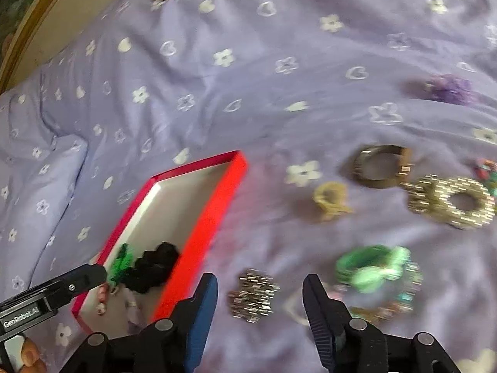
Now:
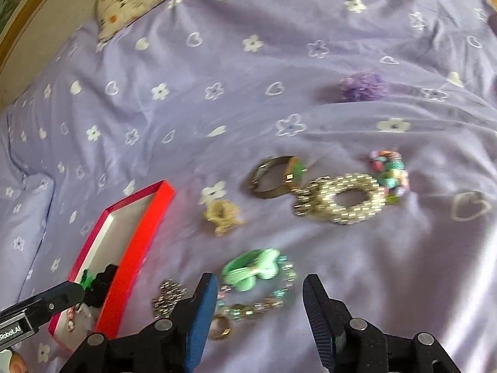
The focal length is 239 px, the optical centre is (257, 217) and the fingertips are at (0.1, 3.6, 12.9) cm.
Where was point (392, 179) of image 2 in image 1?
out of view
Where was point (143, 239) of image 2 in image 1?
[213, 216]
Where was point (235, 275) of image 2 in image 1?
[363, 273]
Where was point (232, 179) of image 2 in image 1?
[327, 161]
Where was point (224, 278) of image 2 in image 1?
[346, 277]
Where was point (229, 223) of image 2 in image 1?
[339, 210]
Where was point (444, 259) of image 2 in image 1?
out of view
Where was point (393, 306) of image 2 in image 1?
out of view
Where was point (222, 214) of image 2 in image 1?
[330, 198]
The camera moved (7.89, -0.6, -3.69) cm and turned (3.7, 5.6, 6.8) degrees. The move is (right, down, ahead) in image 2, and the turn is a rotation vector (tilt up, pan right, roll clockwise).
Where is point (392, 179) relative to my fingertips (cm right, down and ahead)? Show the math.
Same point in image 1: out of view, so can't triangulate
Depth ≈ 19.0 cm
Right of the camera ≈ 12.3 cm
Down from the camera ≈ -3.5 cm
From the fingertips = (right, down, depth) − fingertips = (12.3, -3.5, 19.0) − (0.1, 3.6, 12.9) = (12.2, -7.1, 6.1) cm
Between the fingers? no
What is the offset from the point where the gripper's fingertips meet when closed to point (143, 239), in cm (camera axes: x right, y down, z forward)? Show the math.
Same point in image 1: (213, 216)
Lens distortion: too large to triangulate
Depth ≈ 28.9 cm
Right of the camera ≈ -15.0 cm
Down from the camera ≈ 2.8 cm
From the fingertips = (right, down, depth) − fingertips = (-15.0, 2.8, 28.9) − (0.1, 3.6, 12.9) = (-15.1, -0.8, 16.0) cm
Between the fingers? no
